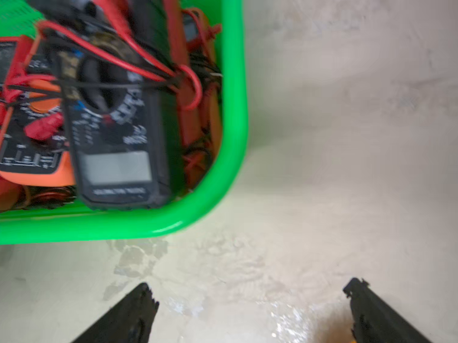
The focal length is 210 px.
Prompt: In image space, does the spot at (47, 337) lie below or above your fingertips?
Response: In the picture, the spot at (47, 337) is below the fingertips.

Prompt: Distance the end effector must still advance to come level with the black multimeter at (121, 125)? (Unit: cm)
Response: Around 6.0 cm to go.

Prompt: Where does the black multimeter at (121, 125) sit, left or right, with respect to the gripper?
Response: Easy: left.

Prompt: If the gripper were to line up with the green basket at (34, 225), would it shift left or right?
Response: Left, that's it.

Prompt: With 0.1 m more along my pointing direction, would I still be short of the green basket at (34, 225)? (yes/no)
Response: no

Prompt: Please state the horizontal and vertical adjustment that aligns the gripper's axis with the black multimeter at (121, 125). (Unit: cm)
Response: You'd move 7.8 cm left and 6.1 cm up.

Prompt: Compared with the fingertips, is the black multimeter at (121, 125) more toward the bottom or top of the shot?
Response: The black multimeter at (121, 125) is closer to the top edge than the fingertips.

